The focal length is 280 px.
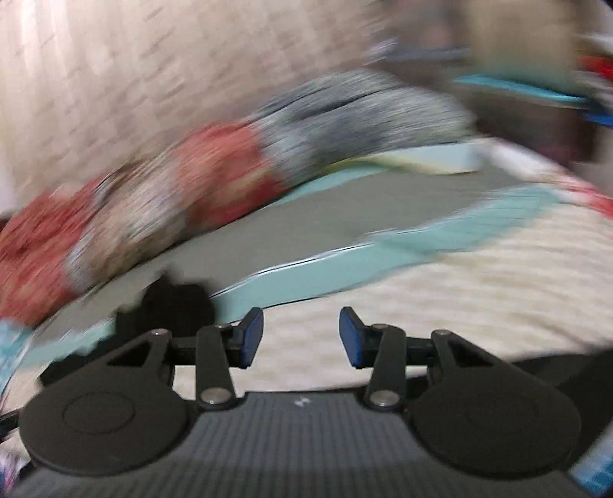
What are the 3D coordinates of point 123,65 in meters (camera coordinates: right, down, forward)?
(-0.761, -0.765, 0.864)

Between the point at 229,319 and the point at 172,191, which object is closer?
the point at 229,319

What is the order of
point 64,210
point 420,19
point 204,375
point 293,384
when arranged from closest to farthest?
point 204,375, point 293,384, point 420,19, point 64,210

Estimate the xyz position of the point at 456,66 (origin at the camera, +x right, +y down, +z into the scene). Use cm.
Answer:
(40.6, -46.2, 55.4)

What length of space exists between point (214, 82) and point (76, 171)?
31.31 inches

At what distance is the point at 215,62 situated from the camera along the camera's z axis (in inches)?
38.54

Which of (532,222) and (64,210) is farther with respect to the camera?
(64,210)

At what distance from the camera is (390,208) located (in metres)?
0.465

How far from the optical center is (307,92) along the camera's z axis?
713mm

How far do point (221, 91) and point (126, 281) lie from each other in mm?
883

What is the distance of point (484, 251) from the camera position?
0.310 m

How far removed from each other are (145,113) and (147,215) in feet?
2.363

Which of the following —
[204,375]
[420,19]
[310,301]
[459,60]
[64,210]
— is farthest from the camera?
[64,210]

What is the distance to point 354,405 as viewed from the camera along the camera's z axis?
0.172 feet

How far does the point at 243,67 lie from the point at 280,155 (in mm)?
699

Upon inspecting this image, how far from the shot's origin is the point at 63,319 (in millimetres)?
530

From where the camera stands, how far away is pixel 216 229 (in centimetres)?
64.2

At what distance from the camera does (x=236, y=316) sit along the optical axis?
15.01 inches

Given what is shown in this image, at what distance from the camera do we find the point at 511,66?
0.378 m

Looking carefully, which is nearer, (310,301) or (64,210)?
(310,301)

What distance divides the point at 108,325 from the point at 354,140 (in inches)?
26.54

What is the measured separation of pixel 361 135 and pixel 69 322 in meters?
0.854

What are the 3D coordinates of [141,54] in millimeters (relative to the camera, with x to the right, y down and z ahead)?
(-677, -803, 866)
